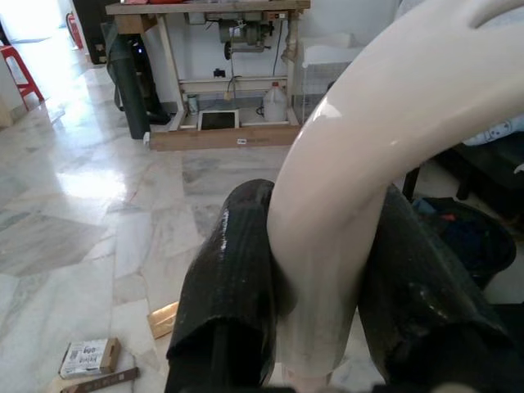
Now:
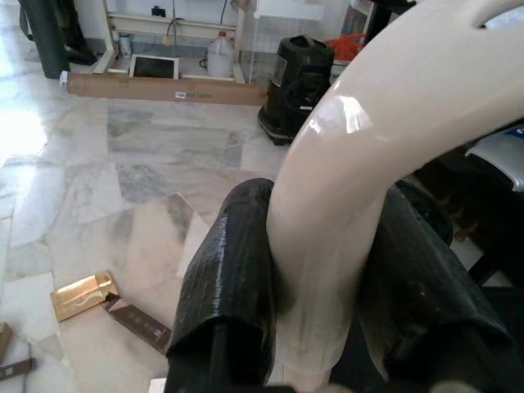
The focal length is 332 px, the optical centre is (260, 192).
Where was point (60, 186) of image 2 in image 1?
[149, 227]
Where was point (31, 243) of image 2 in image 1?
[130, 275]
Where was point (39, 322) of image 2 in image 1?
[140, 338]
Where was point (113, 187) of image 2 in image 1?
[190, 226]
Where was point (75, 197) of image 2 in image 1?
[161, 236]
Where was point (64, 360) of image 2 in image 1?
[160, 371]
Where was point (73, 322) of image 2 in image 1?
[165, 340]
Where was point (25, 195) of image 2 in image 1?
[123, 235]
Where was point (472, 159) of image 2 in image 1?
[521, 175]
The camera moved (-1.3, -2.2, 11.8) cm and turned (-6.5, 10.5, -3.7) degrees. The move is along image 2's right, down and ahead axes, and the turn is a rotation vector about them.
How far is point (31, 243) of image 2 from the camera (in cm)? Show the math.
Same point in image 1: (130, 275)
Lens distortion: small
Corrected for the turn = (130, 275) rotated by (6.5, -10.5, 3.7) degrees = (53, 231)
Parallax in x = 53 − 31 = 22 px
Pixels from centre = 53 − 260 = -207 px
Depth = (focal length × move right − pixels from centre × move ahead) / parallax = (332 × (-1.3) − (-207) × 11.8) / 22 = (-431.6 − (-2442.6)) / 22 = 2011 / 22 = 91.4 cm
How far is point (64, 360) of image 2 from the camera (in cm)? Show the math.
Same point in image 1: (160, 371)
Lens distortion: small
Corrected for the turn = (160, 371) rotated by (6.5, -10.5, 3.7) degrees = (86, 328)
Parallax in y = 328 − 360 = -32 px
Pixels from centre = 328 − 192 = 136 px
Depth = (focal length × move down − pixels from centre × move ahead) / parallax = (332 × (-2.2) − 136 × 11.8) / (-32) = (-730.4 − 1604.8) / (-32) = -2335.2 / (-32) = 73.0 cm
